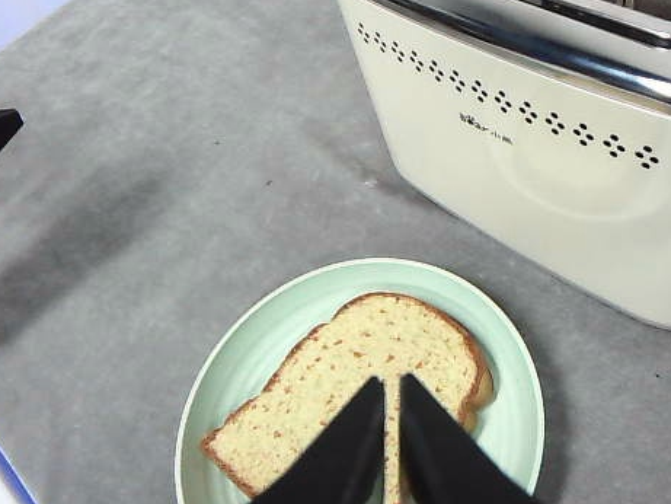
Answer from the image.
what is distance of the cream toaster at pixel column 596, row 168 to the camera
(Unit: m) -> 0.269
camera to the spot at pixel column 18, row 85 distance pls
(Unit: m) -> 0.680
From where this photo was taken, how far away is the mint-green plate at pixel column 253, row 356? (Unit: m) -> 0.406
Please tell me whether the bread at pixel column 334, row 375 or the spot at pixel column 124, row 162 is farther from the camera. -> spot at pixel column 124, row 162
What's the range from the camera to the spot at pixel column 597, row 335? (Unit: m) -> 0.359
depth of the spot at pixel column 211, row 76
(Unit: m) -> 0.600
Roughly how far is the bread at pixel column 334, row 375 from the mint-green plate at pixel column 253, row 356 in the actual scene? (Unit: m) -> 0.063
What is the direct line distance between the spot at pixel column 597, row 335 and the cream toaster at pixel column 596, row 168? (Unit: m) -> 0.127
